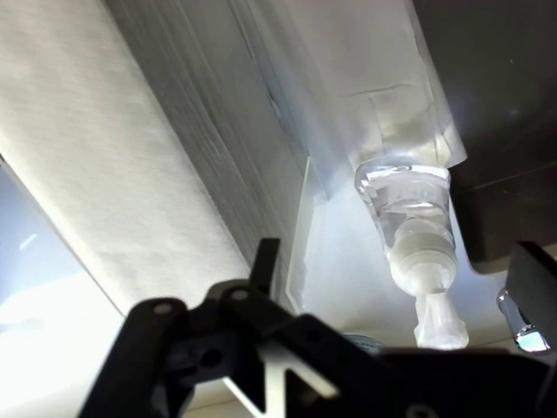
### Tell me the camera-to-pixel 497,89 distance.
Around 48.0 cm

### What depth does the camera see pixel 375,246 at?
Around 40.7 cm

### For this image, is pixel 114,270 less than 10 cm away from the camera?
No

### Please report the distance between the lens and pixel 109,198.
Around 19.8 cm

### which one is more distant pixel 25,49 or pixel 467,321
Pixel 467,321

